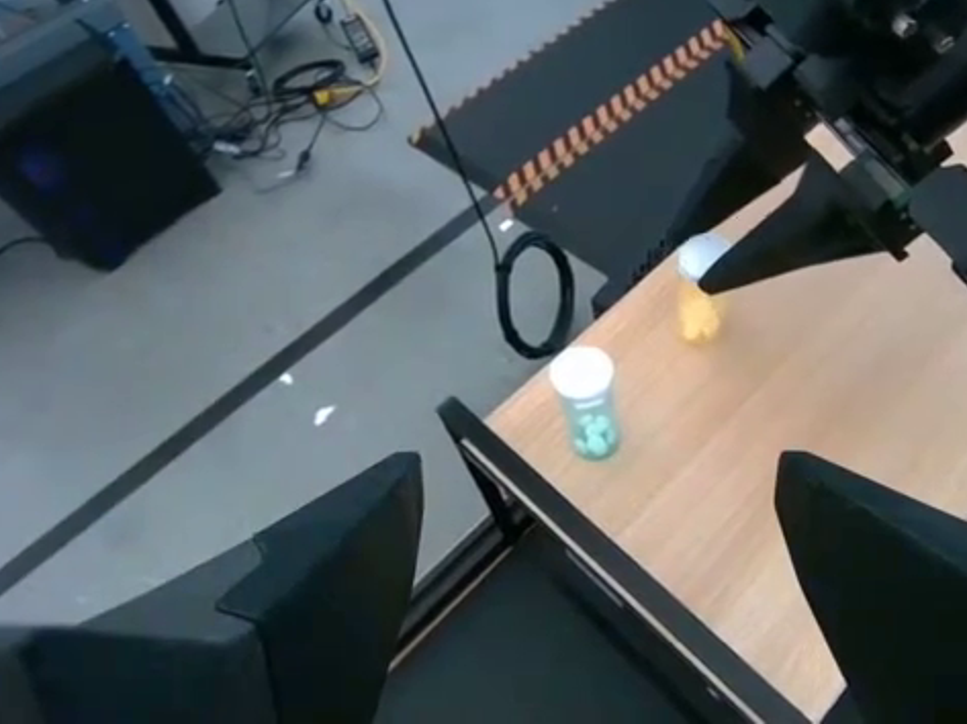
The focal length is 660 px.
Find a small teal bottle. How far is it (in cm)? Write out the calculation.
Location: (579, 369)
Edges: (564, 410), (613, 395)
Apparent size = sqrt((613 - 564)^2 + (410 - 395)^2) = 51 px
Physical size ≈ 2.2 cm
Distance from the camera = focal length * physical size / apparent size = 660 * 2.2 / 51 = 28.5 cm
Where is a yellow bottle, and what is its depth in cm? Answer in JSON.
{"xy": [702, 250], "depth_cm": 29.1}
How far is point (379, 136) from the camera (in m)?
2.223
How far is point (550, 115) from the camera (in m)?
2.123
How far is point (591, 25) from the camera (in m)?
2.393
